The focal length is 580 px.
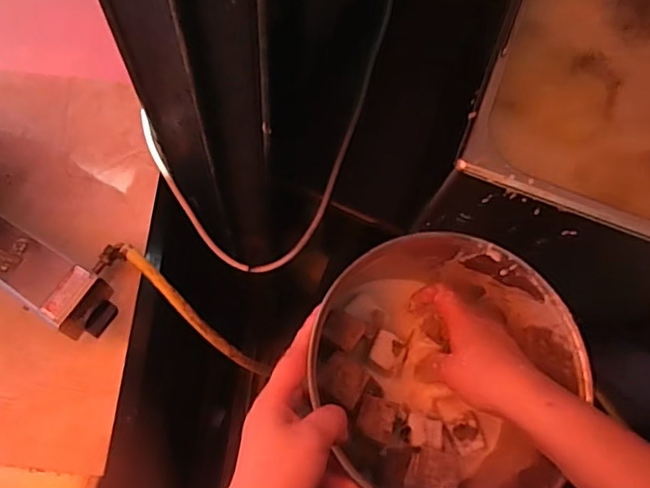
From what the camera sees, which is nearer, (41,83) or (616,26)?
(616,26)

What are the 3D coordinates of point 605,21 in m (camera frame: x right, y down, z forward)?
(0.288, -0.230, 0.637)

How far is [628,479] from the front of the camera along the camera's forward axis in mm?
371

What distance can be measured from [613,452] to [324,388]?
20.0 centimetres

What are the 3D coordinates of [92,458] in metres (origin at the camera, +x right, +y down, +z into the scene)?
(-0.315, 0.290, 0.755)

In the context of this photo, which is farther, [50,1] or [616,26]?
[50,1]

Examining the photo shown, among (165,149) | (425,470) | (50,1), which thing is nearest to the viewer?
(425,470)

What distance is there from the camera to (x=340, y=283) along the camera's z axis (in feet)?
1.442

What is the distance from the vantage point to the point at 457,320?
47.9 centimetres

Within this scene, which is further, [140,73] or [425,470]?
[140,73]

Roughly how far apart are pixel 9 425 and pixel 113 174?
1.282ft

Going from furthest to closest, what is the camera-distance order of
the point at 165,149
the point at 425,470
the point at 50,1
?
the point at 50,1 → the point at 165,149 → the point at 425,470

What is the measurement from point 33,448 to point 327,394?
0.521m

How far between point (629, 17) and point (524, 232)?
0.271 m

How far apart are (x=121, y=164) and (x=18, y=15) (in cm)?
40.5

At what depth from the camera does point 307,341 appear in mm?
419

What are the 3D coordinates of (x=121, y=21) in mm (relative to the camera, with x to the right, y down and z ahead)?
(-191, -206, 527)

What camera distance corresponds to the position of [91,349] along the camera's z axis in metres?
0.787

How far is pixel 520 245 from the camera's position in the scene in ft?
1.901

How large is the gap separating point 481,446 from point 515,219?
0.211m

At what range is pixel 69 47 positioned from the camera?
40.73 inches

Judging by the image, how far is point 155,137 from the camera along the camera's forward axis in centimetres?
72.4

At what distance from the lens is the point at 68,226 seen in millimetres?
839
